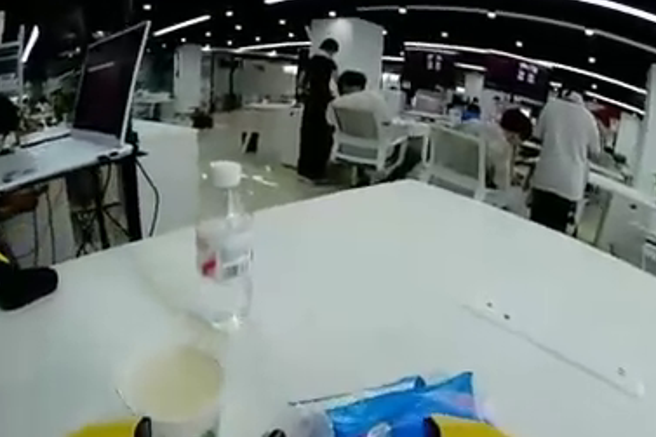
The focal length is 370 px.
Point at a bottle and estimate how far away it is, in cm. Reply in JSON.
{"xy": [227, 221], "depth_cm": 35.3}
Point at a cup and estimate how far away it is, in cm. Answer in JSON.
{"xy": [171, 387], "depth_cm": 21.5}
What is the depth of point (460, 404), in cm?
22.4
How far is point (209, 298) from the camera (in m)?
0.39
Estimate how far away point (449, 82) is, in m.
3.04
